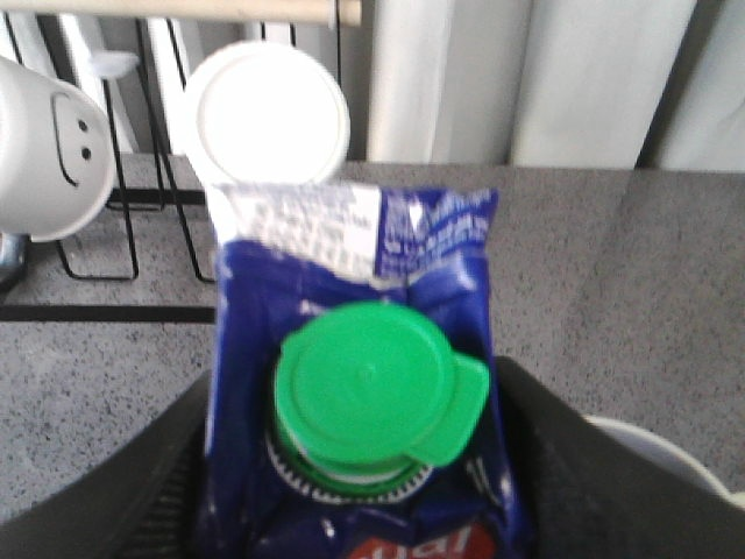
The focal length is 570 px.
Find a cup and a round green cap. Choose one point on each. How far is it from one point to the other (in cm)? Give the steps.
Cup: pixel (58, 168), depth: about 27.6 cm
Round green cap: pixel (376, 396), depth: about 8.0 cm
Gap in the image plane: about 16.3 cm
Depth gap = 27.6 - 8.0 = 19.6 cm
Total distance = sqrt(gap in the image plane^2 + depth gap^2) = sqrt(16.3^2 + 19.6^2) = 25.5 cm
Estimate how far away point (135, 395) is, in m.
0.315
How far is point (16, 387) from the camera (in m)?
0.316
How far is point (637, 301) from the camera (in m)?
0.389
